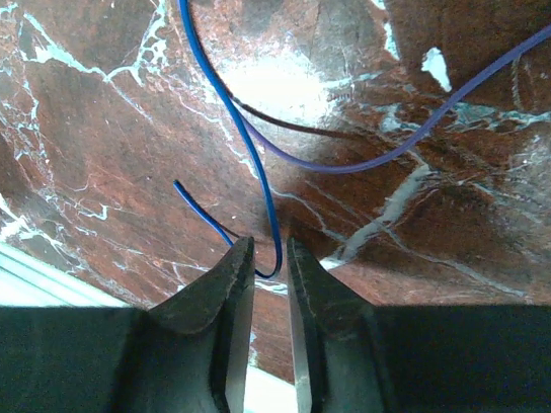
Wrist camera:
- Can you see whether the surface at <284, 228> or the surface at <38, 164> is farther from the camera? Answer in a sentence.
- Between the surface at <284, 228> and the surface at <38, 164>, the greater distance from the camera belongs to the surface at <38, 164>.
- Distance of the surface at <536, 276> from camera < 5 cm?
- nope
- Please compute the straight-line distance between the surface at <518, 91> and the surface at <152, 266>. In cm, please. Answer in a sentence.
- In the real scene, the surface at <518, 91> and the surface at <152, 266> are separated by 18.7 cm, point to point.
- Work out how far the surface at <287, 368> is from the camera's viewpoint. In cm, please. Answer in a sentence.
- From the viewpoint of this photo, the surface at <287, 368> is 21.8 cm away.
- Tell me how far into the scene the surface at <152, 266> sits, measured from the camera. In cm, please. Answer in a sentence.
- Looking through the camera, the surface at <152, 266> is about 21.7 cm away.
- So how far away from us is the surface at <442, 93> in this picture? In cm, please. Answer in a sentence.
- The distance between the lens and the surface at <442, 93> is 9.3 cm.
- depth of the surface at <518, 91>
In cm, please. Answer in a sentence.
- The camera is separated from the surface at <518, 91> by 8.6 cm.
